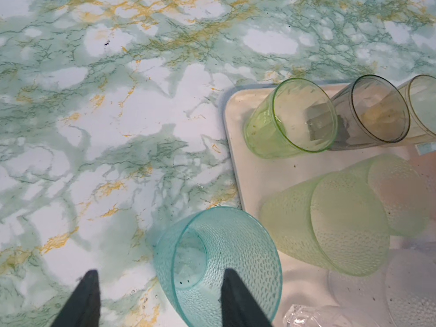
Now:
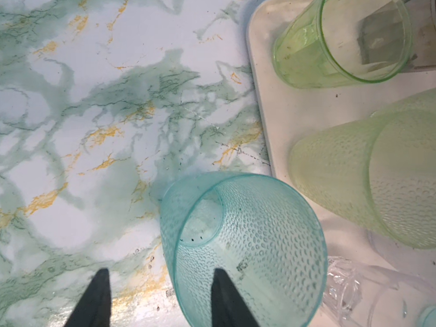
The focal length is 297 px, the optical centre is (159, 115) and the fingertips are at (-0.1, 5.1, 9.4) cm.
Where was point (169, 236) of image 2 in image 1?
[162, 271]
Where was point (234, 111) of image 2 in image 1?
[215, 174]
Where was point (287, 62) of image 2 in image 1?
[253, 137]
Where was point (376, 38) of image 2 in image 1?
[317, 123]
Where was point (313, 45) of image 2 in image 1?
[270, 124]
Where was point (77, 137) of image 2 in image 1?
[89, 188]
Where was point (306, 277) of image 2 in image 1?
[268, 292]
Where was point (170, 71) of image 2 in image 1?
[165, 140]
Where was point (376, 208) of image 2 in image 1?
[319, 243]
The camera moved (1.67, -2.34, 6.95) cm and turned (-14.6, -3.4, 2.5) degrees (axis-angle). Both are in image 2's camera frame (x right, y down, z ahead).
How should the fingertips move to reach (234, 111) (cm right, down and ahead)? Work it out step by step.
Match in image 1: (215, 174)
Lens distortion: small, but non-square pixels can throw off triangulation
Estimated depth ≈ 27.0 cm
Right of the camera = (x - centre x) × depth / focal length = (234 - 159) × 27.0 / 297 = 6.8 cm
Down from the camera = (y - centre y) × depth / focal length = (111 - 115) × 27.0 / 297 = -0.4 cm
Offset = (right, down, depth) - fingertips = (6.8, -0.4, 27.0) - (-0.1, 5.1, 9.4) = (6.9, -5.5, 17.6) cm
Is that point where the fingertips would close? no
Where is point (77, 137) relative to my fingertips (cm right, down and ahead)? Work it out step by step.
Match in image 1: (89, 188)
Lens distortion: small
With the camera's turn undone = (89, 188) rotated by (14.6, 3.4, -2.5) degrees = (111, 113)
Parallax in x = 111 - 77 = 34 px
Pixels from centre = 111 - 159 = -48 px
Depth = (focal length × move right - pixels from centre × move ahead) / parallax = (297 × 1.67 - (-48) × 6.95) / 34 = (495.99 - (-333.6)) / 34 = 829.59 / 34 = 24.4 cm
Right of the camera = (x - centre x) × depth / focal length = (77 - 159) × 24.4 / 297 = -6.7 cm
Down from the camera = (y - centre y) × depth / focal length = (137 - 115) × 24.4 / 297 = 1.8 cm
Offset = (right, down, depth) - fingertips = (-6.7, 1.8, 24.4) - (-0.1, 5.1, 9.4) = (-6.6, -3.3, 15.0) cm
Is that point where the fingertips would close? no
